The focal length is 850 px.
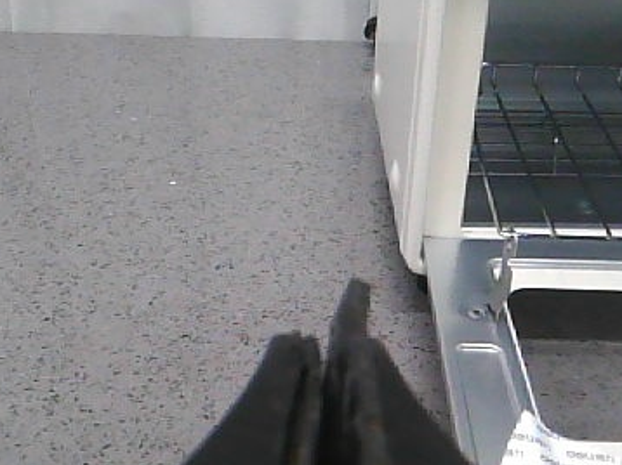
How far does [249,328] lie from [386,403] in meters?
0.31

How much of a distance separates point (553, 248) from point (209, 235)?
189mm

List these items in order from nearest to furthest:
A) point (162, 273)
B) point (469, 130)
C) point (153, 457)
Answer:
point (153, 457) < point (469, 130) < point (162, 273)

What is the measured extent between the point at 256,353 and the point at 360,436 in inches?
11.98

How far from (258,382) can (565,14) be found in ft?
1.63

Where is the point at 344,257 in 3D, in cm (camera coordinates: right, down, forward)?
(1.8, 1.4, 45.9)

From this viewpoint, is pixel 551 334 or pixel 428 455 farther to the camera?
pixel 551 334

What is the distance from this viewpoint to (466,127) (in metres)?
0.37

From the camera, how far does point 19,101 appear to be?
628 mm

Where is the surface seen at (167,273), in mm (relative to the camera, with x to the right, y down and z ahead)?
(-74, 21, 446)

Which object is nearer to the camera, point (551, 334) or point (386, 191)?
point (551, 334)

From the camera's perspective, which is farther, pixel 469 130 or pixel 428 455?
pixel 469 130

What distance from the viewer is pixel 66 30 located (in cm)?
75.1

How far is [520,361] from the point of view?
0.33 meters

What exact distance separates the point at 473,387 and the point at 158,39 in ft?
1.71

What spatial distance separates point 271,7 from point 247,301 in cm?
39.0

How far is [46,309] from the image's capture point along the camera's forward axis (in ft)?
1.37

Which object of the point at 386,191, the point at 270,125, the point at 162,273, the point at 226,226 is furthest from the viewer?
the point at 270,125

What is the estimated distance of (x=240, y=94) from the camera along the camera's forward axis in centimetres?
64.6

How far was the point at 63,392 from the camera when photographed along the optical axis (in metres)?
0.37

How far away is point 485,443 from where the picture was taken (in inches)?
11.71

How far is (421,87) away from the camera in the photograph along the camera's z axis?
361mm

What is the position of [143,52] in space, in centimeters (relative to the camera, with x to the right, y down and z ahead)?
(-14.1, -15.1, 71.6)
